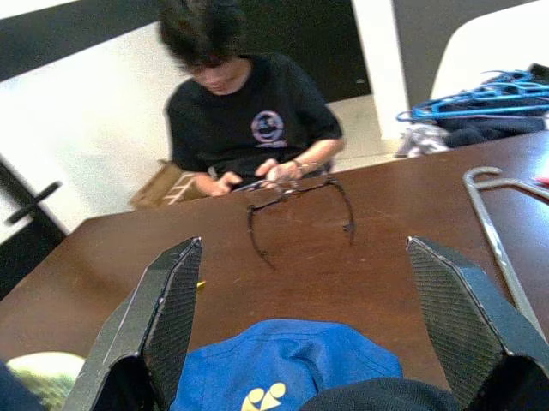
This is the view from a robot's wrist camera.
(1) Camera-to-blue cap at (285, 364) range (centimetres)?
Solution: 27.5
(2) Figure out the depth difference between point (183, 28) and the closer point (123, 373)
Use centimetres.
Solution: 62.4
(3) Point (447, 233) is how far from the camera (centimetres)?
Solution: 33.5
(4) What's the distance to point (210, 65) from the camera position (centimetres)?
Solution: 75.9
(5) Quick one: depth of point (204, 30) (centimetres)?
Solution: 70.0
